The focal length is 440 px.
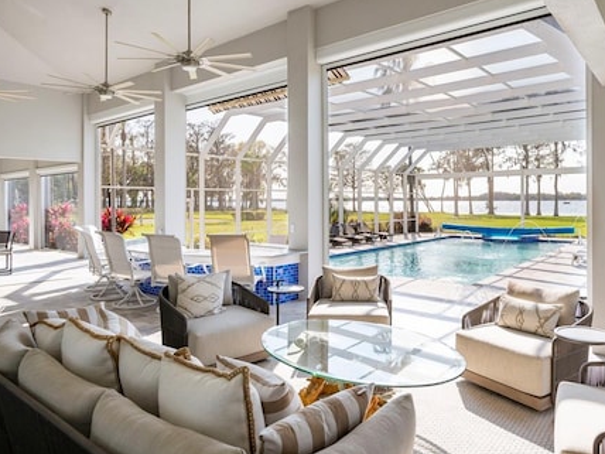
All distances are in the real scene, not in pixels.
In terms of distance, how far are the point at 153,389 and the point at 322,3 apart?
513 cm

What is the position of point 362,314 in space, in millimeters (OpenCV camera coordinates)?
(545, 769, 3906)

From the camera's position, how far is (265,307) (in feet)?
13.3

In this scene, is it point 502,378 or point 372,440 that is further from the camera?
point 502,378

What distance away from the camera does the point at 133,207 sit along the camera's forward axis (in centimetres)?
1039

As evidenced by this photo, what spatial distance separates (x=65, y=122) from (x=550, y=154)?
40.0ft

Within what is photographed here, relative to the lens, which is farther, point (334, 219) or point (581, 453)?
point (334, 219)

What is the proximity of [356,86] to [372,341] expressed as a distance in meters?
5.89

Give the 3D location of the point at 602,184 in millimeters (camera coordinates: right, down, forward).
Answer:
(2575, -361, 3483)

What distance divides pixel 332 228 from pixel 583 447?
1142 centimetres

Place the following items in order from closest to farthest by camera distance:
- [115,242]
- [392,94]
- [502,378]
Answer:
[502,378] → [115,242] → [392,94]

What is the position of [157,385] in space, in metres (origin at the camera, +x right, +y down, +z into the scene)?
(-0.50, 0.56, 1.67)

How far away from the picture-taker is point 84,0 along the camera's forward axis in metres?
6.34

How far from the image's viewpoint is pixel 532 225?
12652 mm

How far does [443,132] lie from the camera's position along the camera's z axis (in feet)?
38.5

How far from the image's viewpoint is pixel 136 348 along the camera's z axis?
1.82 metres

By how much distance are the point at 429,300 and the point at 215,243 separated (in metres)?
2.88

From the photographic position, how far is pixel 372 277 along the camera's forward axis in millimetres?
4379

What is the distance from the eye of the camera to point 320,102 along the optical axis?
19.1 ft

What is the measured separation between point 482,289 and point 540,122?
5754mm

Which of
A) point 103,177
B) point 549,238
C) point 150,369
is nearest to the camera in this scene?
point 150,369

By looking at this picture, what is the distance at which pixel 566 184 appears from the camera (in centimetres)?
1077

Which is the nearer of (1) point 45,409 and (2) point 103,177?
(1) point 45,409
